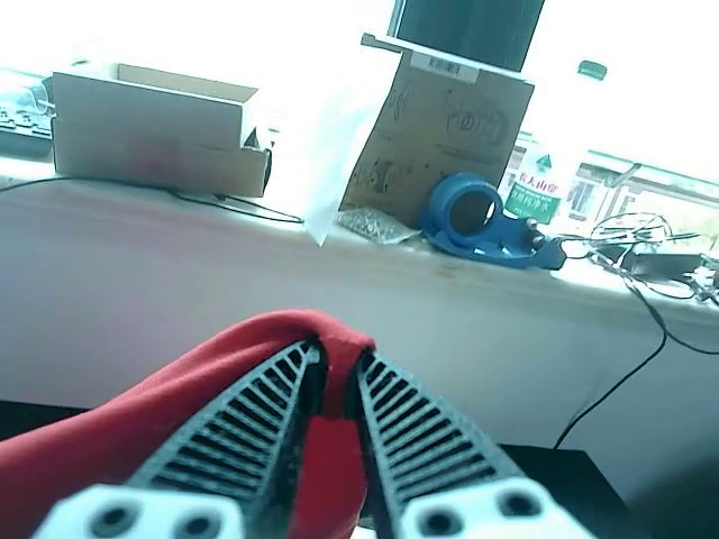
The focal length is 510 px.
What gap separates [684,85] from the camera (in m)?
0.884

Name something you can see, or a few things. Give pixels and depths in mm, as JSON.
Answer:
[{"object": "cardboard box", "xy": [157, 130], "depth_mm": 491}, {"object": "blue tape dispenser", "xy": [482, 219], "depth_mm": 597}]

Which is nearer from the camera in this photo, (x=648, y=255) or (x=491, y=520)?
(x=491, y=520)

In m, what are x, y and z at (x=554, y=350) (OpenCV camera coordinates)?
(0.220, 0.097, 0.609)

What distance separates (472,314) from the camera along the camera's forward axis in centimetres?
57.2

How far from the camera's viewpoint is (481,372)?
611 millimetres

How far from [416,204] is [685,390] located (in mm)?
429

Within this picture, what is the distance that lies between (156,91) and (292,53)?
383mm

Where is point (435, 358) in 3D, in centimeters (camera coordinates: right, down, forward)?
(7.6, 10.4, 59.3)

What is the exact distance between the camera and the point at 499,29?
0.666m

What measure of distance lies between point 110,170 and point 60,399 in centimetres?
25.6

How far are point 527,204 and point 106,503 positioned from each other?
0.646 meters

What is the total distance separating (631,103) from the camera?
887 mm

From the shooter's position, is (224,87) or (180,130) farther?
(224,87)

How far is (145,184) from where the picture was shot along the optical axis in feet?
1.681

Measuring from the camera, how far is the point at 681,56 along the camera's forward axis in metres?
0.860

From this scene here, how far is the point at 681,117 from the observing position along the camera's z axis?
909 millimetres

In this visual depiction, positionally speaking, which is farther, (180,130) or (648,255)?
(648,255)
